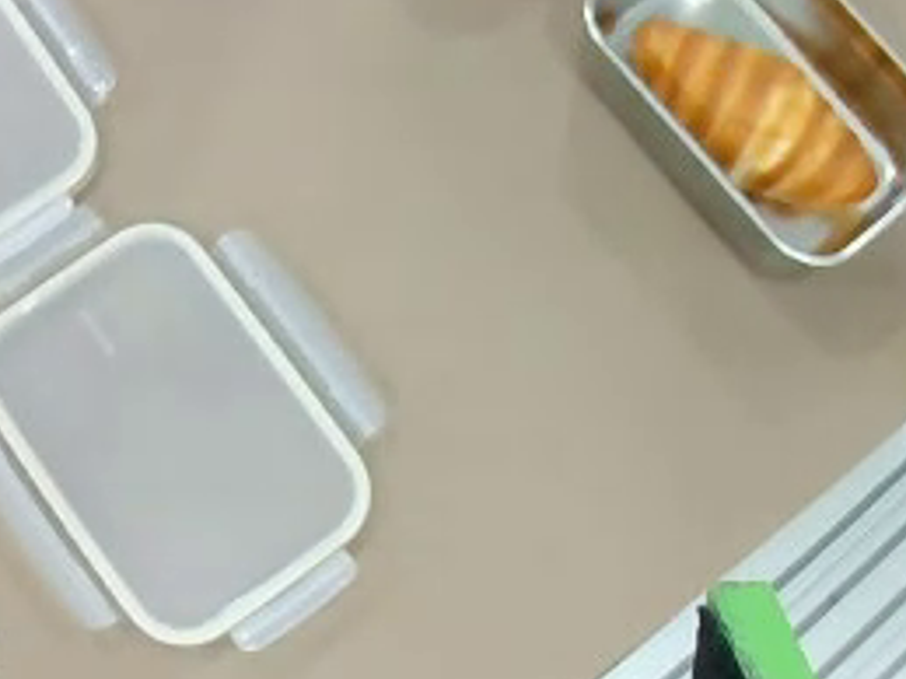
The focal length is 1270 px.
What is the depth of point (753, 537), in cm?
58.8
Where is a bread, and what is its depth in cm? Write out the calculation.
Location: (750, 110)
Edges: (672, 22), (842, 208)
Apparent span = sqrt((842 - 672)^2 + (208 - 22)^2) = 252 px
True span ≈ 13.0 cm
Depth = focal length * true span / apparent span = 1270 * 13.0 / 252 = 65.5 cm
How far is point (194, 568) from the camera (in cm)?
57.7
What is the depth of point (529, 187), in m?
0.636
